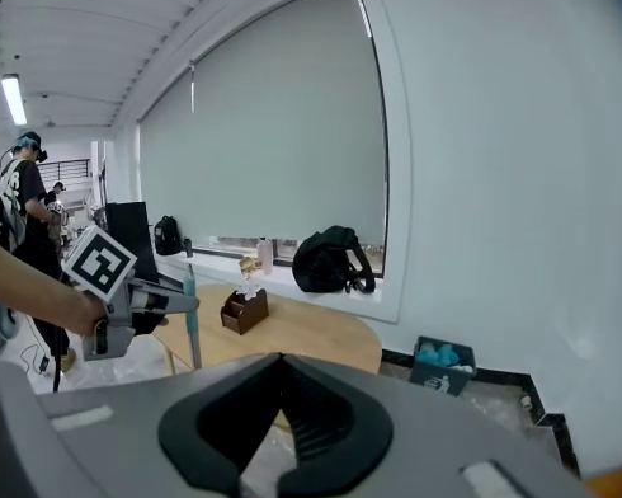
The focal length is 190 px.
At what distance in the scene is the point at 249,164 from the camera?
53.47 inches

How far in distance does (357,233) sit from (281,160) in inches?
27.70

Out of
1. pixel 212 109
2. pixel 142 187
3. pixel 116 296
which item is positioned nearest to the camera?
pixel 116 296

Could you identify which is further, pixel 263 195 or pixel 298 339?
pixel 263 195

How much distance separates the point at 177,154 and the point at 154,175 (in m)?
0.73

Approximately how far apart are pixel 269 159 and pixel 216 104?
2.783ft

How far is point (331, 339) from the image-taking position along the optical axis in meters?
0.58

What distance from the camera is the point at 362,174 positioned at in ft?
3.52

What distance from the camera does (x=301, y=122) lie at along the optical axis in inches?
44.53

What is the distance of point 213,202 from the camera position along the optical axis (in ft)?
5.30

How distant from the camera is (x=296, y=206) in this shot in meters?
1.28

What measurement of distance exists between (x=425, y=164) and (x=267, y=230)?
1.09 m

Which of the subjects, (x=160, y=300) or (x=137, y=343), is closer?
(x=160, y=300)

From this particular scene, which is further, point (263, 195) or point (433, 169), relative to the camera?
point (263, 195)

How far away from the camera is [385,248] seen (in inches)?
43.75

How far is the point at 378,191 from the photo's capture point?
1055mm

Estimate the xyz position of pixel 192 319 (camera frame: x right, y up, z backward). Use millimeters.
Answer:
(-195, -116, -266)

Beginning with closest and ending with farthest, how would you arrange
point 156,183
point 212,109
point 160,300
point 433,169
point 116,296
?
point 116,296, point 160,300, point 433,169, point 212,109, point 156,183

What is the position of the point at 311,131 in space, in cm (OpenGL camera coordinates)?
(1.9, 74.1, -112.1)

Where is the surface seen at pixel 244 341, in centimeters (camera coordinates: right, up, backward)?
(-21.3, -30.1, -55.5)

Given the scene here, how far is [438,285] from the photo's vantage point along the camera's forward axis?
79.5 centimetres

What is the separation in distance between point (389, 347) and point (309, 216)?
92.3cm

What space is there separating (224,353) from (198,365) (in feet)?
0.76
